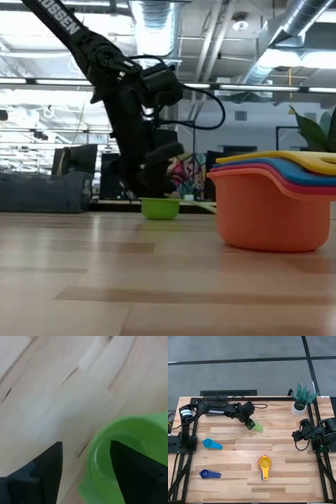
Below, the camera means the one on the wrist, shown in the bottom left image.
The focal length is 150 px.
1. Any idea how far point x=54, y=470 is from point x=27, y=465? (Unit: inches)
It's about 0.6 inches.
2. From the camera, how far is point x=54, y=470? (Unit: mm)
Maybe 75 millimeters.
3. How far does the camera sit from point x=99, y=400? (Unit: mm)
That's 132 millimeters.
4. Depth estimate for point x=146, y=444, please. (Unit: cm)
I'd say 12.6 centimeters.
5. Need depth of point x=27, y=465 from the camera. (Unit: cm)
Depth: 6.7 centimeters.
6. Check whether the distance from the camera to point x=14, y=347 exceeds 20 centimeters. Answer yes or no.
No
